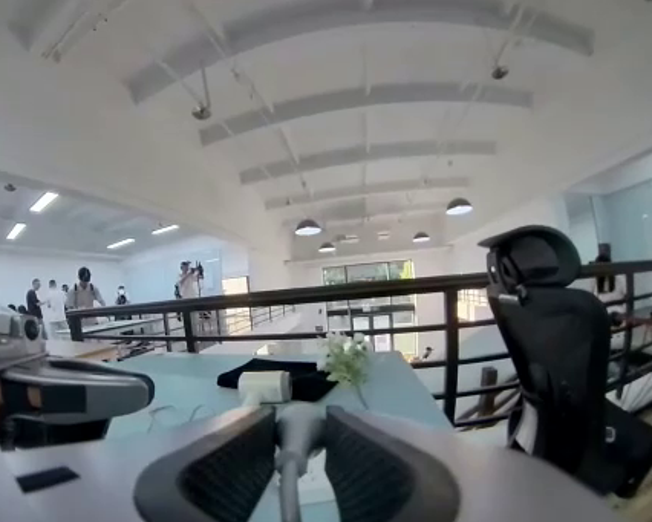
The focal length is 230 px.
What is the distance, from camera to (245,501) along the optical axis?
58 mm

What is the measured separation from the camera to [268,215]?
6.032 m

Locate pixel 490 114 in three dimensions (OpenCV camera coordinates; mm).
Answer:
(2896, -2630, 3365)

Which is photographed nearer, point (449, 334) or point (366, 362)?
point (366, 362)

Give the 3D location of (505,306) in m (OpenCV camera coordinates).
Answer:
(0.569, 0.129, 0.629)

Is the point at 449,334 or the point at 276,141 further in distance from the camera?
the point at 276,141

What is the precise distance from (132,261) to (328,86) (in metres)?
6.127

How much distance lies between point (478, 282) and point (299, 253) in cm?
569.3

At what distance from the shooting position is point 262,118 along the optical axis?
330.9 centimetres

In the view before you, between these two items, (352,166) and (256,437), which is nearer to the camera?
(256,437)

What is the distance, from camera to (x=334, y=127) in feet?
12.698

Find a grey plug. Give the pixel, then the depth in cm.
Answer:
(296,432), 8.4 cm

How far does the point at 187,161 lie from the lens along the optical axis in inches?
136.56

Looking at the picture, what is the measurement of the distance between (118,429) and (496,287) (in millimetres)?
996

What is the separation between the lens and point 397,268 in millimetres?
6169

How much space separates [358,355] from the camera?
2.105 ft

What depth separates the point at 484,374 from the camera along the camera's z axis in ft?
6.989

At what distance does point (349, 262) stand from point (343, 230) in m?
0.908
